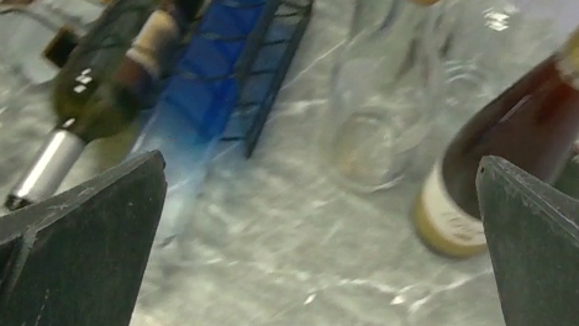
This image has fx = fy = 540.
**Scanning the camera image from right to left, does the wine bottle @ (524,130) show up later than the gripper?**
no

**Taking leftward in the camera view as positive, is the sideways position of the wine bottle @ (524,130) minus that of the gripper negative or positive?**
negative

